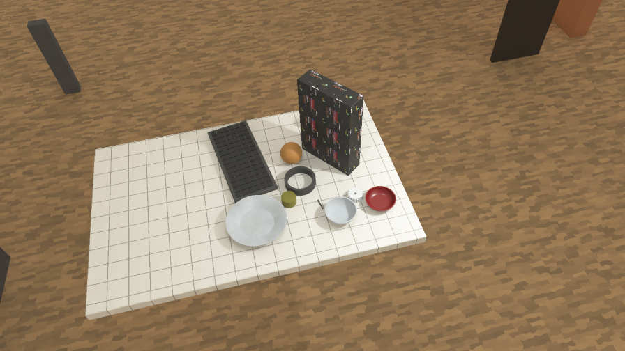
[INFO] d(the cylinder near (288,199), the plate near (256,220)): 0.1 m
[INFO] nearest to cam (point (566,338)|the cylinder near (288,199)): the cylinder near (288,199)
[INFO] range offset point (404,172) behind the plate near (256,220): 1.2 m
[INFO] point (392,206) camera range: 1.3 m
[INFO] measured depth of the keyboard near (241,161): 1.5 m
